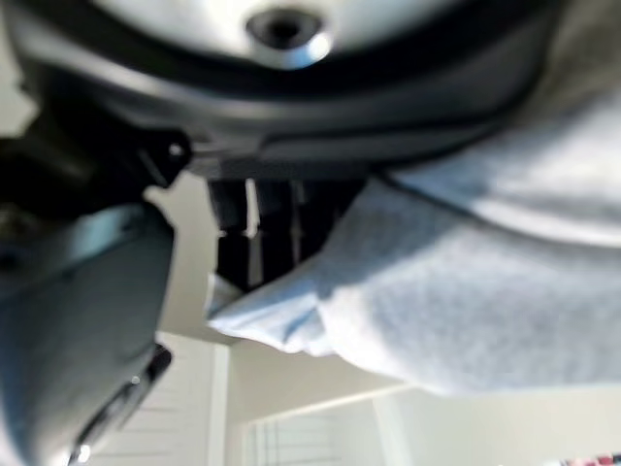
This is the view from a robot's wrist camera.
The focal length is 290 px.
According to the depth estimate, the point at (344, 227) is 82 mm from the camera.
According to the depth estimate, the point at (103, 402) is 71 mm from the camera.
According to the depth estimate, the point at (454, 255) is 69 mm from the camera.
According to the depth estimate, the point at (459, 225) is 69 mm from the camera.
